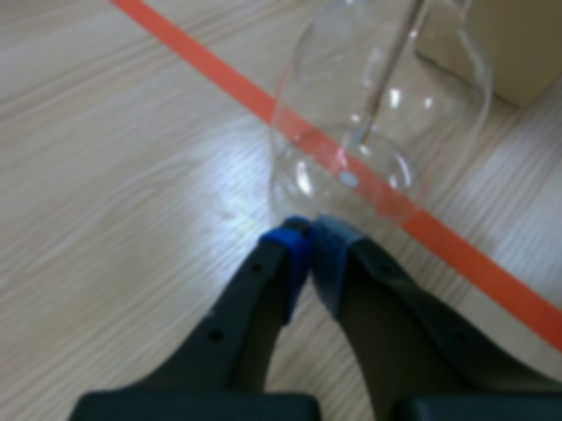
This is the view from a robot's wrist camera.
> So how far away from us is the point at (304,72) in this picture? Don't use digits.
ten inches
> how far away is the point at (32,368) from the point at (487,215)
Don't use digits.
nine inches
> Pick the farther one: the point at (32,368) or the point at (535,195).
the point at (535,195)
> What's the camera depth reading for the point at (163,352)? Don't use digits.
six inches
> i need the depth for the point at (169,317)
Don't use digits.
six inches
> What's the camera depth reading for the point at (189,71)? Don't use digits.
nine inches
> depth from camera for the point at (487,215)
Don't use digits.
eight inches
